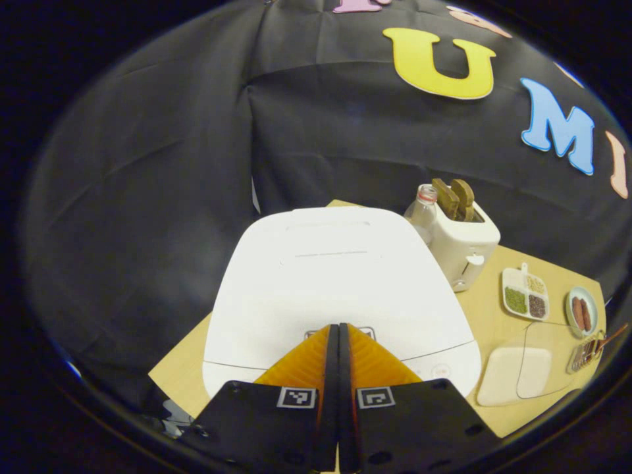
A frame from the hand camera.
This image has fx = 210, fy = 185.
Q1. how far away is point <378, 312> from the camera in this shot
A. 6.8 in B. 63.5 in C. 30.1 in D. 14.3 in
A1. A. 6.8 in

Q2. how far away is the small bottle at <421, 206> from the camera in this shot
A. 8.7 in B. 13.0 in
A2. B. 13.0 in

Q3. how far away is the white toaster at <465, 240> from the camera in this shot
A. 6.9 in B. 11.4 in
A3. B. 11.4 in

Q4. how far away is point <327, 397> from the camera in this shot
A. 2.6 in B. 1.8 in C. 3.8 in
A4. A. 2.6 in

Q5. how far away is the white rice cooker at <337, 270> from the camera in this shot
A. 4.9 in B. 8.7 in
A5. B. 8.7 in

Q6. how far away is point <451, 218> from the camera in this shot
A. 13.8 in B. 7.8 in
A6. A. 13.8 in

